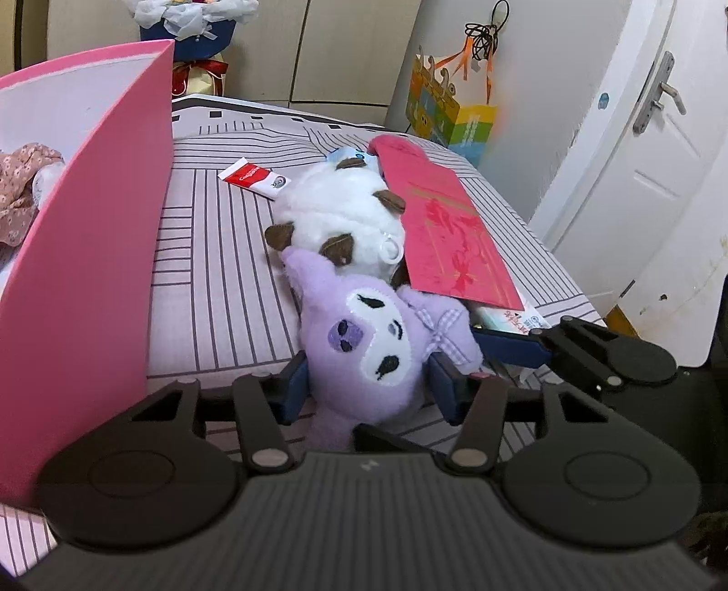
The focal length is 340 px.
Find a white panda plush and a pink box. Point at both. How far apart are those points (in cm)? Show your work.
White panda plush: pixel (340, 212), depth ≈ 17.5 cm
Pink box: pixel (77, 294), depth ≈ 6.9 cm
Gap across the image ≈ 7.7 cm
Depth gap = 17.5 - 6.9 = 10.6 cm
Total distance = sqrt(gap across the image^2 + depth gap^2) = sqrt(7.7^2 + 10.6^2) = 13.1 cm
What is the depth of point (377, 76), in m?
0.939
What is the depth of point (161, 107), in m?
0.178
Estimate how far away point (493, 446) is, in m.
0.062
